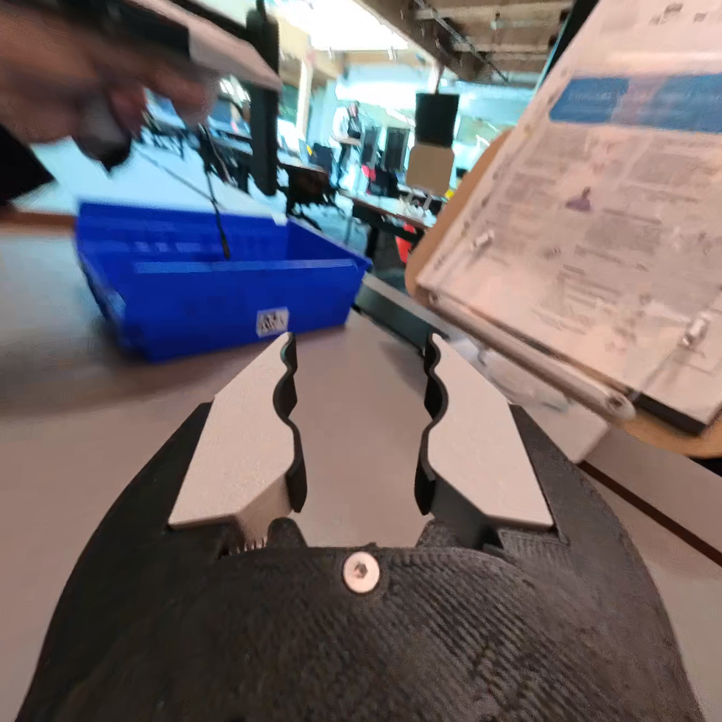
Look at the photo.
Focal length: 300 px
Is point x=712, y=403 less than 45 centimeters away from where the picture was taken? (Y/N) Y
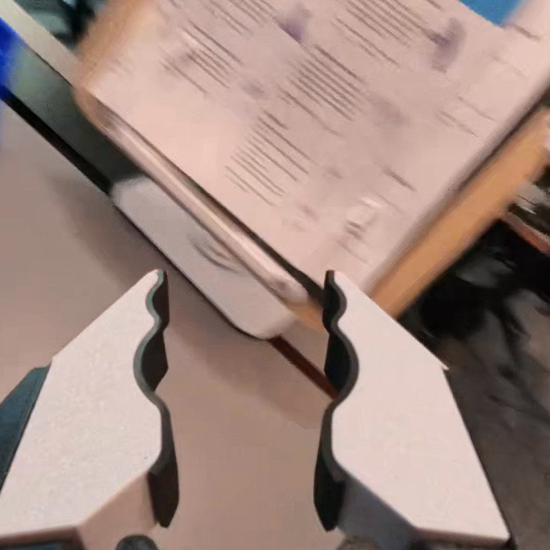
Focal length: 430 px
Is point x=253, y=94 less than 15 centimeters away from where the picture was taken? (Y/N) N
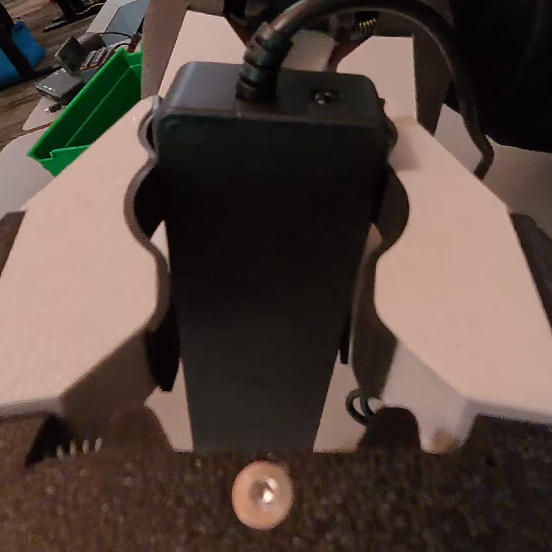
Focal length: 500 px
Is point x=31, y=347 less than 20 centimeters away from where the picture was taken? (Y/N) Y
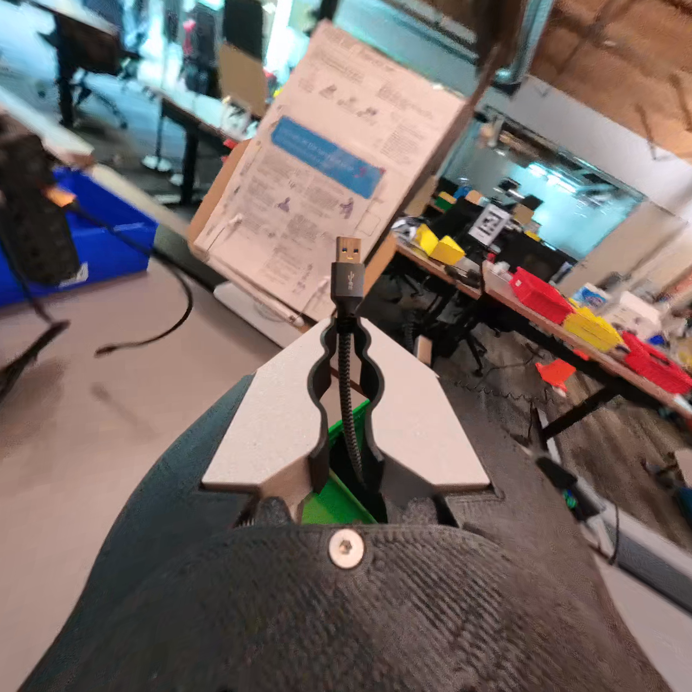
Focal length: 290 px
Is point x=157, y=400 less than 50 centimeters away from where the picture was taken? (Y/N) Y
